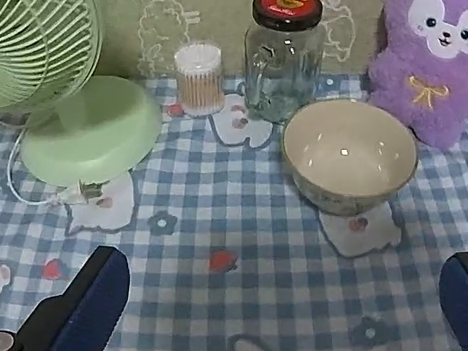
**If the purple plush slid sideways at a constant speed, which way, left or right, would get it out of the photo later?
A) right
B) left**
B

**With the camera turning leftward, would whatever is at the centre of the current view leave the shot later or earlier than the cream bowl near column 349, row 157?
A) later
B) earlier**
A

**With the gripper at the image centre, which of its sides is less likely to bump the purple plush, right or left?
A) left
B) right**
A

